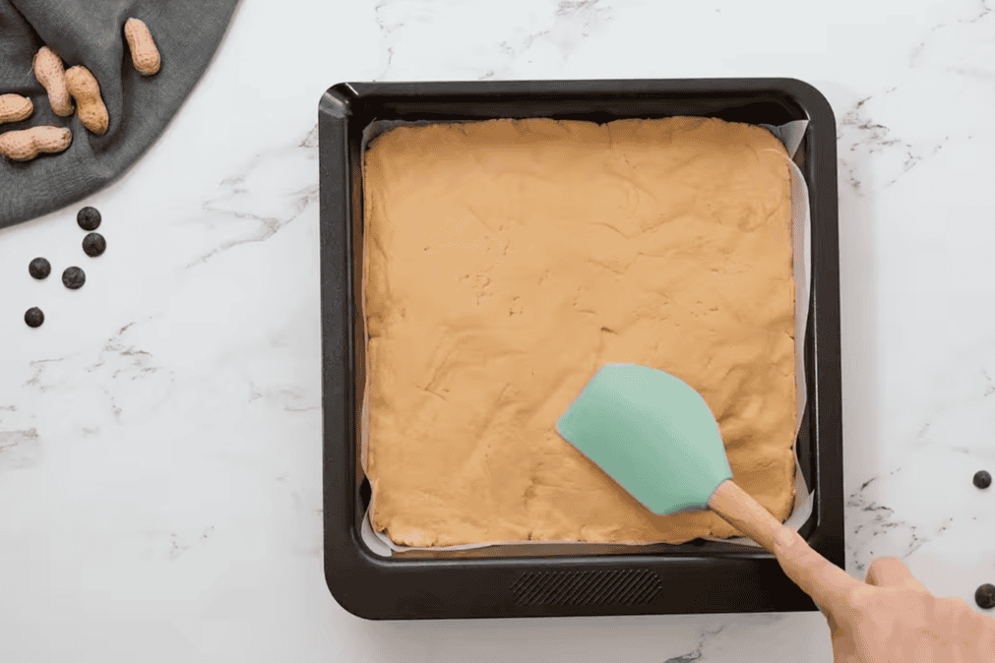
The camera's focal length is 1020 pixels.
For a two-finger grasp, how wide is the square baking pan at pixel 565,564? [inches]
~9.7 in
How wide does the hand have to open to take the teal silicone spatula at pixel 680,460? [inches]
~2.1 in
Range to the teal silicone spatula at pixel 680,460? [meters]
~0.472 m
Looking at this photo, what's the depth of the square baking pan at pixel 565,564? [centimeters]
~48.2 cm
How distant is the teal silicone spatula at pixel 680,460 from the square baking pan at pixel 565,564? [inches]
~2.9 in
